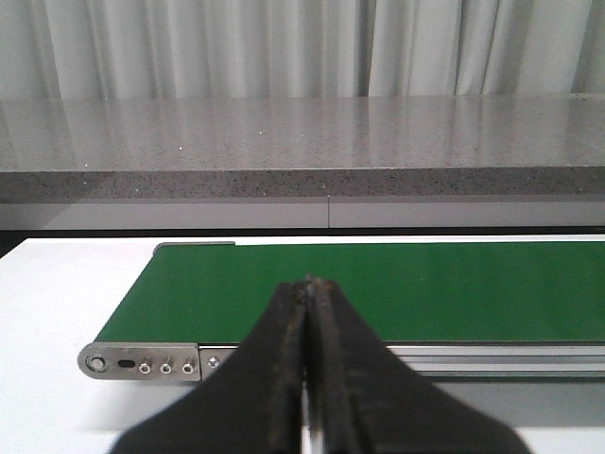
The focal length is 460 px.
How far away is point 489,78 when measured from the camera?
1118 mm

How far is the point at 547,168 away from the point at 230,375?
0.603m

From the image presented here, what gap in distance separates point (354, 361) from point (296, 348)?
0.014 m

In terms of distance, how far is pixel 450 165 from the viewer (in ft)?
1.949

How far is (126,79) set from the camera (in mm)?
1111

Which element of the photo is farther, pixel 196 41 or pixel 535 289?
pixel 196 41

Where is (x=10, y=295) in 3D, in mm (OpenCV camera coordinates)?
(-314, 96, 502)

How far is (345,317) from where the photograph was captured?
97 mm

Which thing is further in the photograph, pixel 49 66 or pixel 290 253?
pixel 49 66

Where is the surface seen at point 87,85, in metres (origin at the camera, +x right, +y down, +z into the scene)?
(-0.513, -0.286, 1.111)

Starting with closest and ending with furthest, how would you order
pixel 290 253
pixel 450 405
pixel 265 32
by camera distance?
pixel 450 405 < pixel 290 253 < pixel 265 32

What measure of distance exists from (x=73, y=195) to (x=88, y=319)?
0.725ft

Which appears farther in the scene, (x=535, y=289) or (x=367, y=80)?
(x=367, y=80)

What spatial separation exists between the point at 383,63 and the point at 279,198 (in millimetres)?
634

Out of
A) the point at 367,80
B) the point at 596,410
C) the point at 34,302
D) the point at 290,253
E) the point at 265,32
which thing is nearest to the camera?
the point at 596,410

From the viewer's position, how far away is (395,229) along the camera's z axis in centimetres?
63.6

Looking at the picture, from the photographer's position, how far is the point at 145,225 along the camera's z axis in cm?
64.2

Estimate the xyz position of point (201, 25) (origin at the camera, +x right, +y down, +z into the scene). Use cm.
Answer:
(-23.1, -41.2, 106.3)

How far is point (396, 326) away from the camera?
0.327m

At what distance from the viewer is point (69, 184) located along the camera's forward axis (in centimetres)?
61.0

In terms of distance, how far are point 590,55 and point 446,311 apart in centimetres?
106.1

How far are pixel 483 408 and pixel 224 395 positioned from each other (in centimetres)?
32.9

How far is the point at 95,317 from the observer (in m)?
0.463
